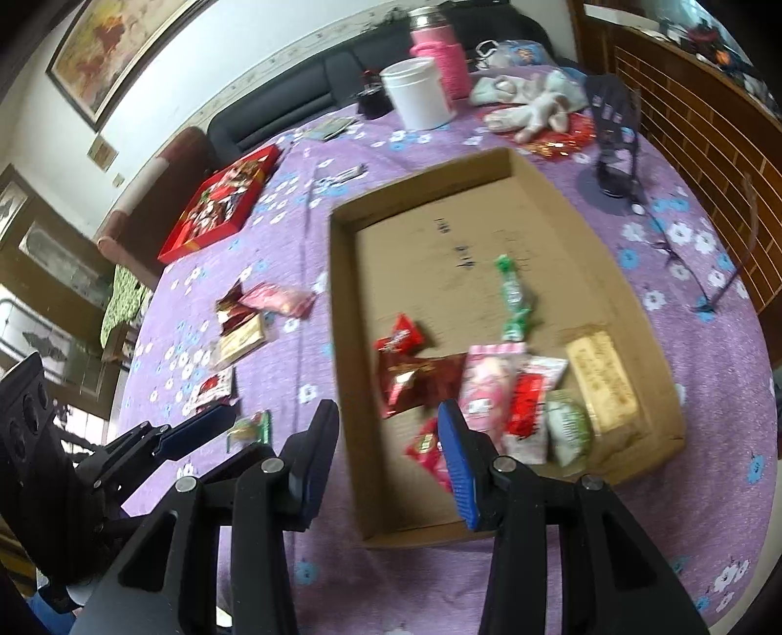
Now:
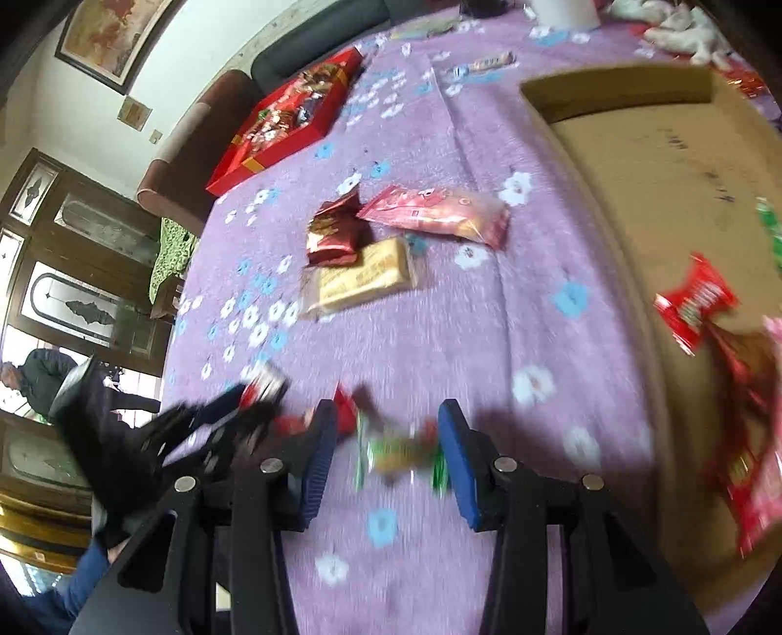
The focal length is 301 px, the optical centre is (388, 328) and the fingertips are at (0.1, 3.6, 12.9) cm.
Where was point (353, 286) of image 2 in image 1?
[237, 346]
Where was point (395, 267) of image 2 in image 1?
[258, 331]
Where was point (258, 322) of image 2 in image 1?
[187, 363]
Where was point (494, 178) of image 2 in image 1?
[312, 276]
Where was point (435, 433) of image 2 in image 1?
[261, 418]
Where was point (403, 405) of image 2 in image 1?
[252, 407]
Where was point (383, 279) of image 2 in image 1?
[252, 338]
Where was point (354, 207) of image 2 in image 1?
[239, 295]
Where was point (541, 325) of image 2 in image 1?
[315, 362]
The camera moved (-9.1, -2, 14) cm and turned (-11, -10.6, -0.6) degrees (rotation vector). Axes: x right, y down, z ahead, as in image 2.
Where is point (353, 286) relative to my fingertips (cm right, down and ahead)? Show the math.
Same point in image 1: (237, 346)
Lens distortion: too large to triangulate
Depth by eye ≈ 19.2 cm
Right of the camera = (x − centre x) × depth / focal length = (353 − 388) × 19.2 / 301 = -2.2 cm
Down from the camera = (y − centre y) × depth / focal length = (286 − 328) × 19.2 / 301 = -2.7 cm
Offset = (right, down, depth) − fingertips = (-2.2, -2.7, 19.2) − (0.1, 3.6, 12.9) = (-2.3, -6.3, 6.3) cm
Would the fingertips close on that exact spot? no
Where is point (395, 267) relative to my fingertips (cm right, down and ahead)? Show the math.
Same point in image 1: (258, 331)
Lens distortion: too large to triangulate
Depth by eye ≈ 17.9 cm
Right of the camera = (x − centre x) × depth / focal length = (395 − 388) × 17.9 / 301 = 0.4 cm
Down from the camera = (y − centre y) × depth / focal length = (267 − 328) × 17.9 / 301 = -3.6 cm
Offset = (right, down, depth) − fingertips = (0.4, -3.6, 17.9) − (0.1, 3.6, 12.9) = (0.3, -7.2, 5.0) cm
Would the fingertips close on that exact spot? no
